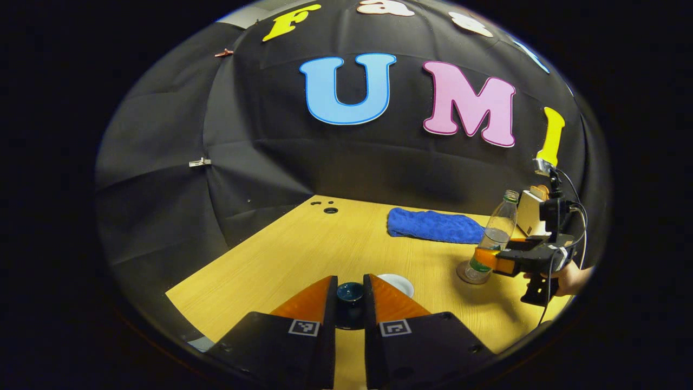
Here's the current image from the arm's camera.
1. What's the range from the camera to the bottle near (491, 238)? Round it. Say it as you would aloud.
Twenty-four centimetres.
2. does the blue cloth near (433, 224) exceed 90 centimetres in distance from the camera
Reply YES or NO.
NO.
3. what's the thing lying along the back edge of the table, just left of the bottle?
it's a blue cloth.
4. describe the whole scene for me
a gripper with orange and black fingers reaches over a light wooden table, with a small dark round object between its fingers and a white dish just behind. a blue cloth and a clear bottle sit further back, and a second gripper device is held by a hand on the right. behind it all is a black fabric backdrop with colorful letters on it.
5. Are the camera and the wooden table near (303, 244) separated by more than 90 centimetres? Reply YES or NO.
NO.
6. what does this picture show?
a fisheye view of a gripper working over a wooden table with a few household items on it, in front of a black backdrop decorated with big letters.
